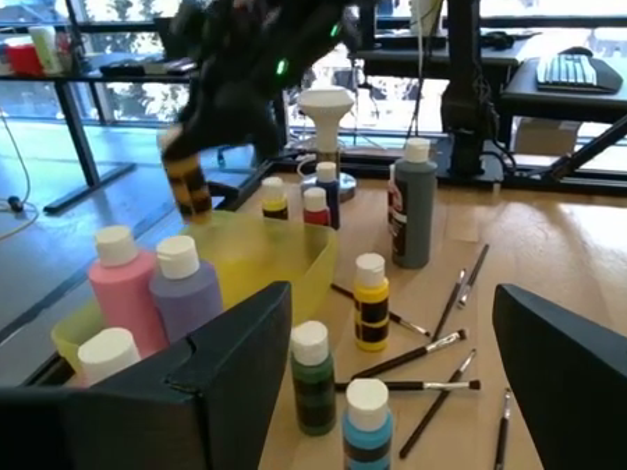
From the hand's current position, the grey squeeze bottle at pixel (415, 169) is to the right.
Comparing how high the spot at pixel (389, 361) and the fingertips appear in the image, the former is lower.
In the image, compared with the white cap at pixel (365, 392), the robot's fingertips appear higher.
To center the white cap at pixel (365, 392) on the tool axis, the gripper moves 0 millimetres left and 145 millimetres down.
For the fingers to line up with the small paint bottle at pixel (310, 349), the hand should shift 40 millimetres left.
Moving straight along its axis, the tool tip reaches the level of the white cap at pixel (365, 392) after 137 millimetres.
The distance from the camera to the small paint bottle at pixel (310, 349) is 330 millimetres.
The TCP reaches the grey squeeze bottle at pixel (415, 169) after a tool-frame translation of 64 millimetres right, 64 millimetres down and 414 millimetres forward.
